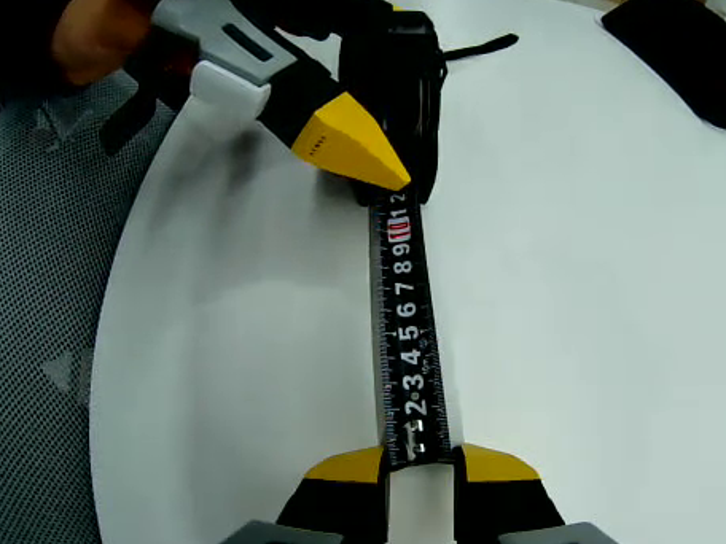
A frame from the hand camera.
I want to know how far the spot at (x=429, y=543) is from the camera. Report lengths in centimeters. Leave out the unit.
10.4
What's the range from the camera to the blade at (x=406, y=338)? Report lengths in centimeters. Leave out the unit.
12.3
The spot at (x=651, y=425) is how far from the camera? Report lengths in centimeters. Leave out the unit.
10.4
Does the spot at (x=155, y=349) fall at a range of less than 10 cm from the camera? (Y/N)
N
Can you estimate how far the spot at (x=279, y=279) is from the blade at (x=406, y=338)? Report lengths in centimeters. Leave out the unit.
7.5
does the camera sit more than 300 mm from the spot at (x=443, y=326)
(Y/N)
N
